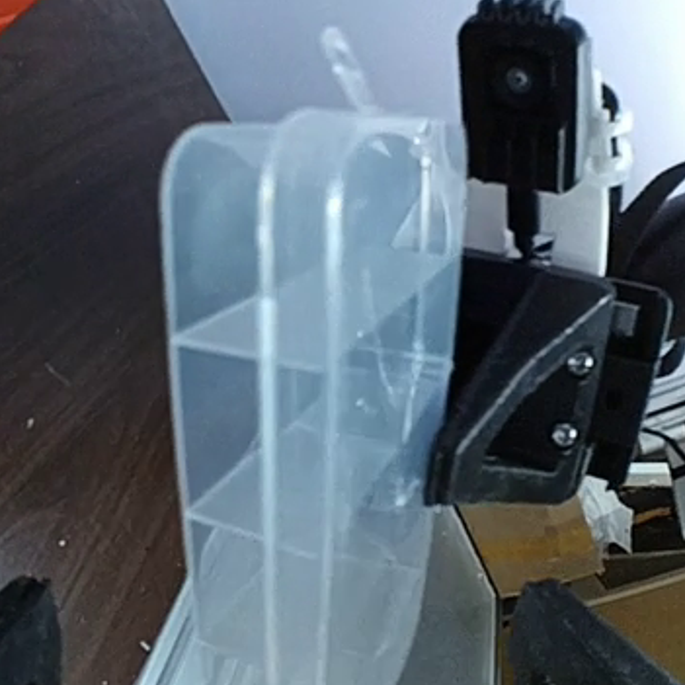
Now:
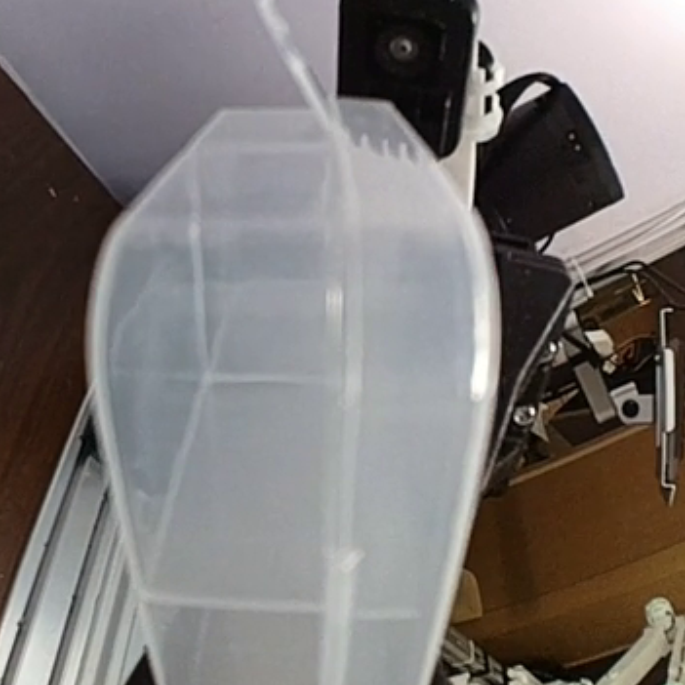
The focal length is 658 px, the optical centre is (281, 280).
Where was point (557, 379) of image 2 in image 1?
[656, 496]
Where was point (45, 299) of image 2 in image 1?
hidden
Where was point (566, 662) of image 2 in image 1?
out of view
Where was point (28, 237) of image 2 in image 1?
hidden
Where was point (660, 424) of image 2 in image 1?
out of view
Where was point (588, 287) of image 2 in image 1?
out of view
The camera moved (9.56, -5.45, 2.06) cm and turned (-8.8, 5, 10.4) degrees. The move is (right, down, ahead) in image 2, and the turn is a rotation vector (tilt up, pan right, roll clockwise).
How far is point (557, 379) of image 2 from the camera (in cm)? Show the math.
Match in image 1: (656, 496)
Lens distortion: too large to triangulate
Depth ≈ 73.8 cm
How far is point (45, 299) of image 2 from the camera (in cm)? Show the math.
Match in image 1: hidden, so can't triangulate
Depth ≈ 45.4 cm
